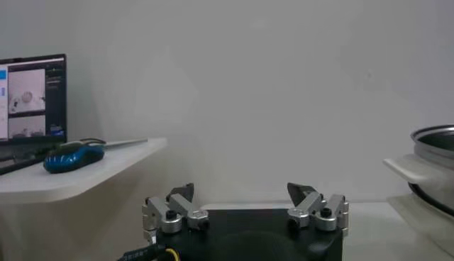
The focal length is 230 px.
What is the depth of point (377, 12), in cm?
54.3
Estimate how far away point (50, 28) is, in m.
0.701
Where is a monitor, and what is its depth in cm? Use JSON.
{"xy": [32, 76], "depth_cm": 62.0}
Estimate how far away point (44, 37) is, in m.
0.709
